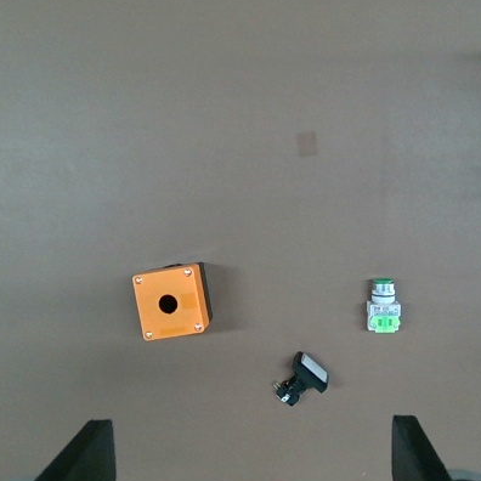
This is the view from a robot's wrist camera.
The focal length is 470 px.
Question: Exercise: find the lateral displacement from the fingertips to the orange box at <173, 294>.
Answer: 118 millimeters to the left

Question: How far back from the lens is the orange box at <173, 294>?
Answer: Roughly 534 millimeters

